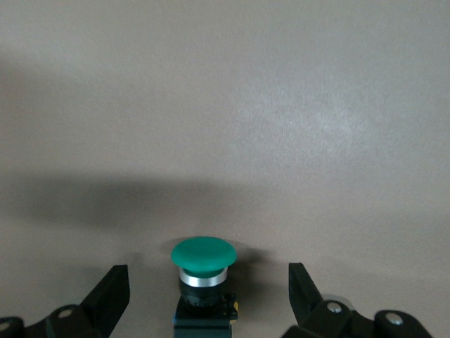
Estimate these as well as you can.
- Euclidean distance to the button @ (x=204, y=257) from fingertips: 1.6 centimetres
